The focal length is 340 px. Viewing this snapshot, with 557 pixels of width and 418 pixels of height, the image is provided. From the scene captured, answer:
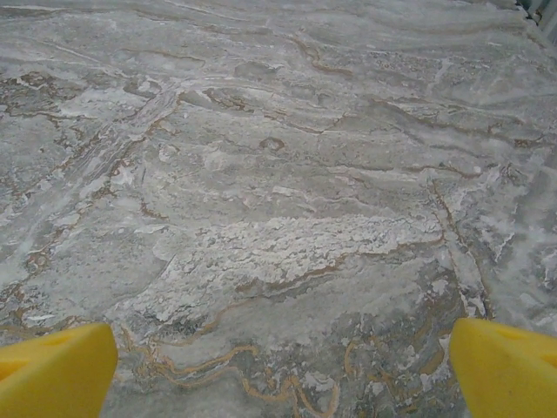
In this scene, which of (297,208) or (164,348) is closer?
(164,348)

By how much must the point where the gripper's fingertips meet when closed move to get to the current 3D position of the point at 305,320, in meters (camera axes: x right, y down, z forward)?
(0.010, 0.013, 0.054)

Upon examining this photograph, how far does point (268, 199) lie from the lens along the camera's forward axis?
0.184 metres

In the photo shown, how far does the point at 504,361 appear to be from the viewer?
7.3 cm

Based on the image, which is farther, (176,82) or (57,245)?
(176,82)

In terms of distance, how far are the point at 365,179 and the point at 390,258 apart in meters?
0.050

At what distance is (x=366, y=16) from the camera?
1.005ft

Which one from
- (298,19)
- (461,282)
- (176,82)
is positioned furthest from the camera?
(298,19)

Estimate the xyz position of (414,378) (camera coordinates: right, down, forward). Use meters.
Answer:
(0.054, 0.068, 0.135)

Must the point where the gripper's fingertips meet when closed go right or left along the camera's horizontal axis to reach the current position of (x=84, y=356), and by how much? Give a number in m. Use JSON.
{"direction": "left", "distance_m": 0.048}

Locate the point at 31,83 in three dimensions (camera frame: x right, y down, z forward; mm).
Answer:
(-172, -88, 233)

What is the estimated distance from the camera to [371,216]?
7.10 inches

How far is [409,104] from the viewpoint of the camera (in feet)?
0.773

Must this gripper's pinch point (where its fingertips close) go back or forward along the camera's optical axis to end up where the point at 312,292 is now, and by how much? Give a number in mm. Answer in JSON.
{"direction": "forward", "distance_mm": 62}

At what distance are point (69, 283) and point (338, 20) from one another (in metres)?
0.289

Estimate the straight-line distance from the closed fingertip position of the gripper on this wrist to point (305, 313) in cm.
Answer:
5.8

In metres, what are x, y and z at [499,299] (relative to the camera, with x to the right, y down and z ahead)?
(0.102, 0.042, 0.156)

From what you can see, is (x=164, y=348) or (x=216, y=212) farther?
(x=216, y=212)

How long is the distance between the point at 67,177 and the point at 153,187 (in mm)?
50

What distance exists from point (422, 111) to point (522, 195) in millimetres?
82

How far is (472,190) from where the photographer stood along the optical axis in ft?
0.635

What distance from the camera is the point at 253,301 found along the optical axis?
0.151m

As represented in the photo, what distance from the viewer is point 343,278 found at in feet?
0.523

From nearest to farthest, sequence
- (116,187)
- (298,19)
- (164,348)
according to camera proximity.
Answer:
(164,348) < (116,187) < (298,19)

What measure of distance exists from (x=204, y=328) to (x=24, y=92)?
20.8cm

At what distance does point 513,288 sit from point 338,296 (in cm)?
8.4

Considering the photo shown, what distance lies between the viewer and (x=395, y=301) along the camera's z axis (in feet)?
0.505
